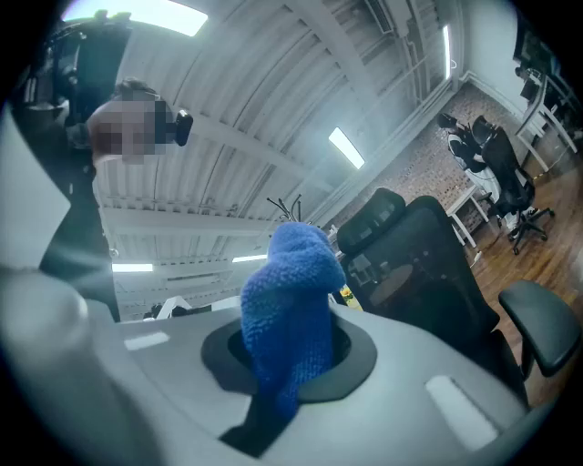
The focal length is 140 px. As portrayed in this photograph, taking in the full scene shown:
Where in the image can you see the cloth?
[289, 319]

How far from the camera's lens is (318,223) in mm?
3703

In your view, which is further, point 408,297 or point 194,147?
point 194,147

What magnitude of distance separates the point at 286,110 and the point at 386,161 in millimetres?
2296

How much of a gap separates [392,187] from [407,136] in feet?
3.65

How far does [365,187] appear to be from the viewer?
2818 mm

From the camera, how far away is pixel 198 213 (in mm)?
2095

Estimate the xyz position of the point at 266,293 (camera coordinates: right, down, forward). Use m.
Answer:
(-0.013, 0.030, 0.063)

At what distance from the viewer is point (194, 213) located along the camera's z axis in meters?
2.05

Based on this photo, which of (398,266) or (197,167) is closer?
(398,266)

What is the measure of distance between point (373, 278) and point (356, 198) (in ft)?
9.50

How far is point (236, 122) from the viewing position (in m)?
1.31

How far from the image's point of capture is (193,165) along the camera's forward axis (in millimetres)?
1454

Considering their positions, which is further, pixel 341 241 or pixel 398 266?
pixel 341 241

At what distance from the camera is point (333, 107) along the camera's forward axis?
1571 millimetres

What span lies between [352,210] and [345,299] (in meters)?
2.57

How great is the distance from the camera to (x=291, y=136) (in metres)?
1.76

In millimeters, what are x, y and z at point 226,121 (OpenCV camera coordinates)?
(-770, -1271, 1248)
